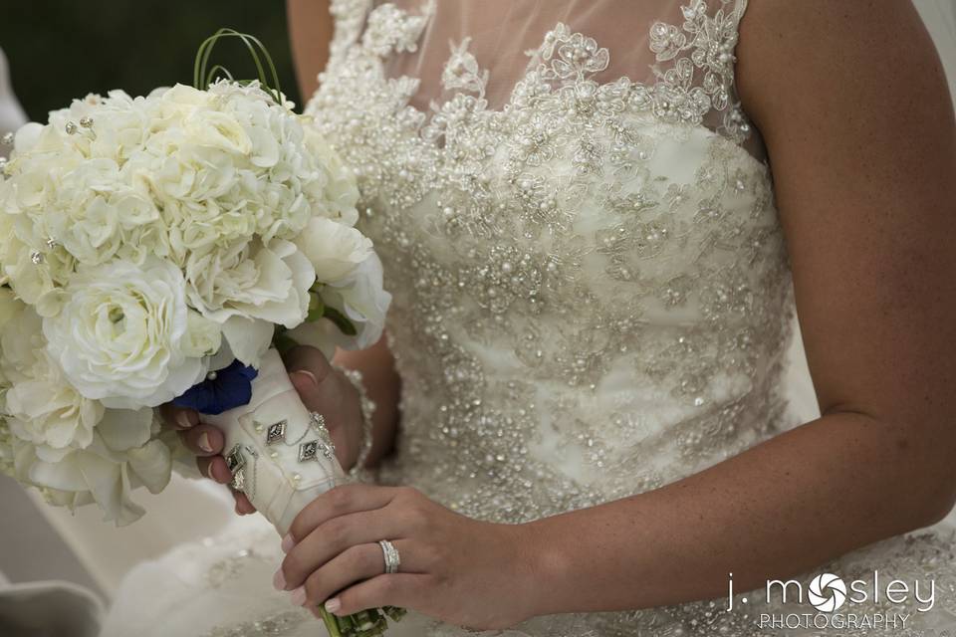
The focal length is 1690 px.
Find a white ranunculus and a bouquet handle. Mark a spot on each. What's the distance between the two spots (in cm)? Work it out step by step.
White ranunculus: pixel (124, 334), depth ≈ 89.6 cm
Bouquet handle: pixel (278, 447), depth ≈ 97.1 cm
Difference across the image ≈ 9.8 cm
Depth difference = 97.1 − 89.6 = 7.5 cm
Distance = √(difference across the image² + depth difference²) = √(9.8² + 7.5²) = 12.3 cm
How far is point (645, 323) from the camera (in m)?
1.100
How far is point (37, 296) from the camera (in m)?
0.923
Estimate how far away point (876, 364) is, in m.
1.025
